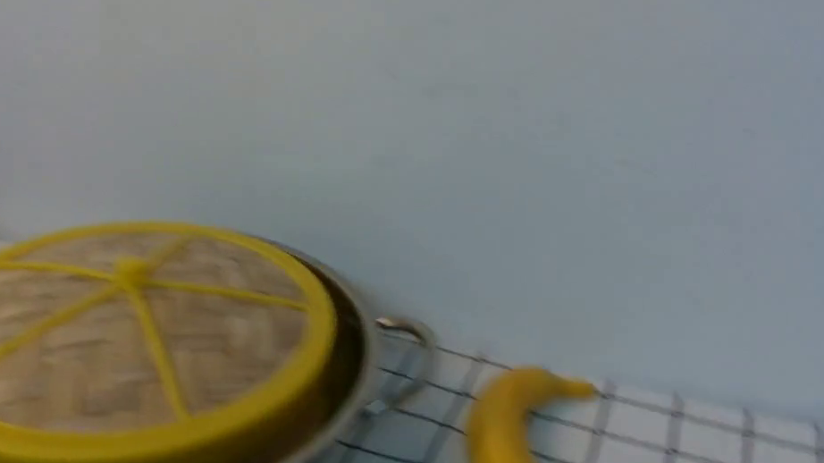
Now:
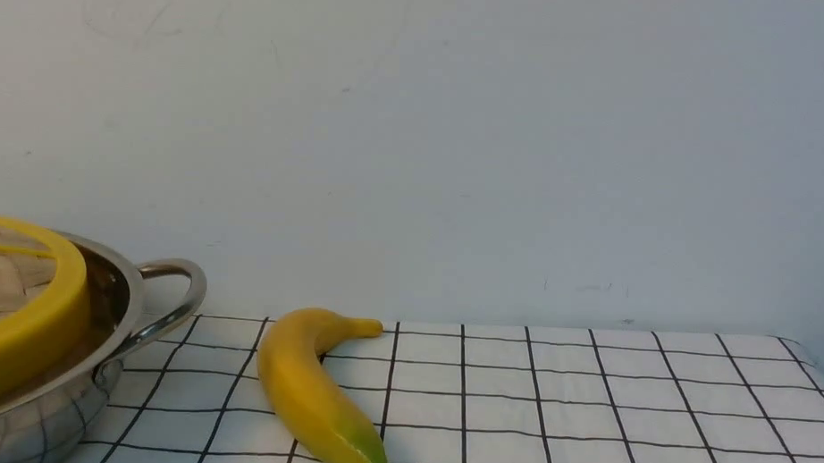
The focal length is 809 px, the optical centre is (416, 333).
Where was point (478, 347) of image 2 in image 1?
[693, 431]
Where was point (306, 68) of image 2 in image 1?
[576, 130]
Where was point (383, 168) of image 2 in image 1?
[636, 239]
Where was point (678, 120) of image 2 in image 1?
out of view
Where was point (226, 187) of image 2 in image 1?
[469, 229]
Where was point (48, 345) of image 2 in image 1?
[293, 416]
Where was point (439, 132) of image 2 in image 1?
[706, 214]
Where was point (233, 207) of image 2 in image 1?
[472, 248]
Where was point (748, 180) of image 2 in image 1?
out of view
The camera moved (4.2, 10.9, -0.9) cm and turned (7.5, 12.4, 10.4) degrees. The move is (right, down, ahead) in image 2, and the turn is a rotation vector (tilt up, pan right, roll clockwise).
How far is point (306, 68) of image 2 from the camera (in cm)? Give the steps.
Same point in image 1: (576, 130)
Lens distortion: small
Corrected for the turn = (576, 130) rotated by (-7.5, -12.4, -10.4) degrees = (370, 233)
Disparity in y = 233 - 68 = 165 px
Pixels from centre = 233 - 333 = -100 px
Depth = (focal length × move down - pixels from centre × move ahead) / disparity = (809 × 10.9 - (-100) × (-0.9)) / 165 = (8818.1 - 90) / 165 = 8728.1 / 165 = 52.9 cm
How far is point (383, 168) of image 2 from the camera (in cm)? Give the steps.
Same point in image 1: (636, 239)
Lens distortion: small
Corrected for the turn = (636, 239) rotated by (-7.5, -12.4, -10.4) degrees = (445, 325)
Disparity in y = 325 - 168 = 157 px
Pixels from centre = 325 - 333 = -8 px
Depth = (focal length × move down - pixels from centre × move ahead) / disparity = (809 × 10.9 - (-8) × (-0.9)) / 157 = (8818.1 - 7.2) / 157 = 8810.9 / 157 = 56.1 cm
